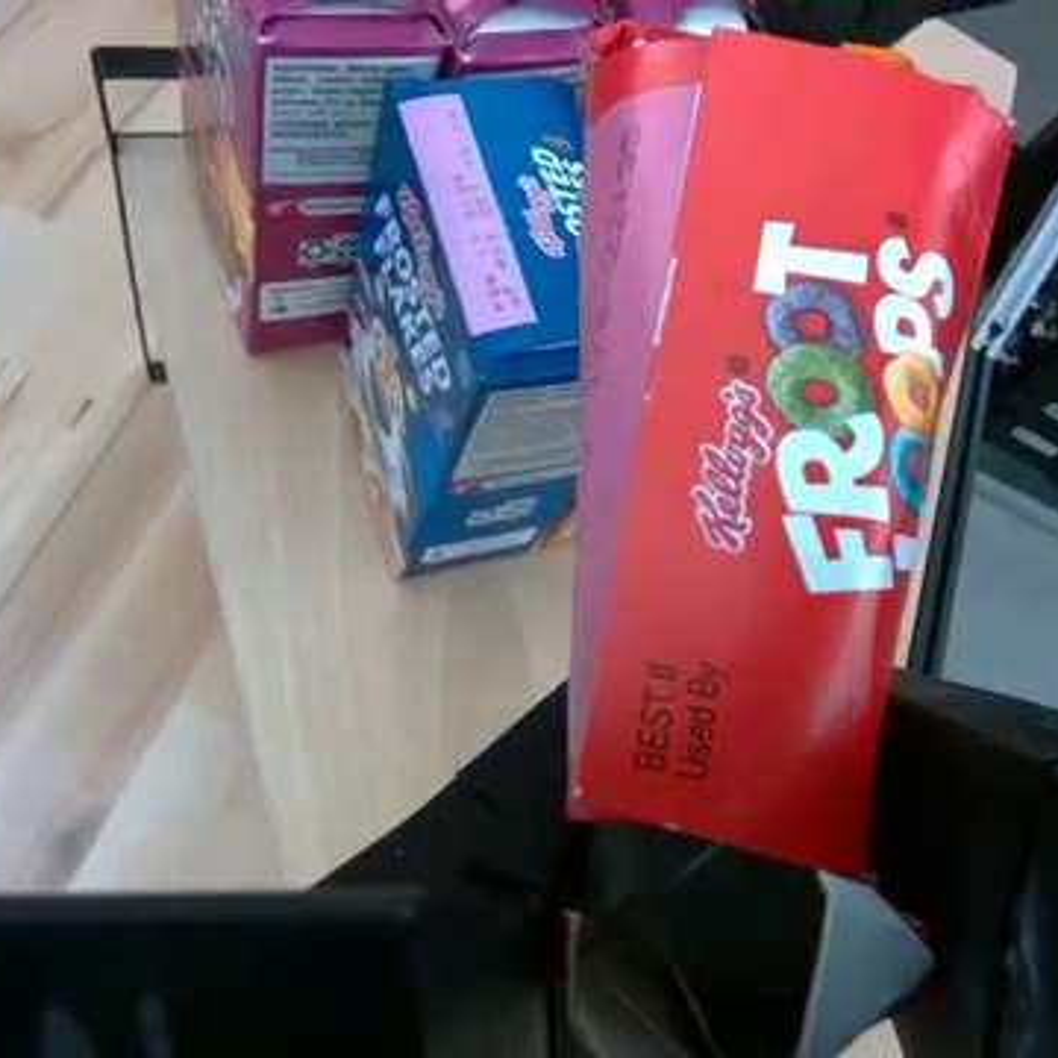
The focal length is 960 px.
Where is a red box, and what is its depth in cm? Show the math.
Location: (780, 442)
Edge pixels: (584, 407), (933, 476)
Apparent size = √((933 − 584)² + (476 − 407)²) = 356 px
Real size ≈ 2.9 cm
Depth = focal length × real size / apparent size = 960 × 2.9 / 356 = 7.8 cm
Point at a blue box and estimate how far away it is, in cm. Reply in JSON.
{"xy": [474, 307], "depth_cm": 17.8}
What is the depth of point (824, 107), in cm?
7.4
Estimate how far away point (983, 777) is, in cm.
6.5
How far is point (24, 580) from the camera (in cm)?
38.1
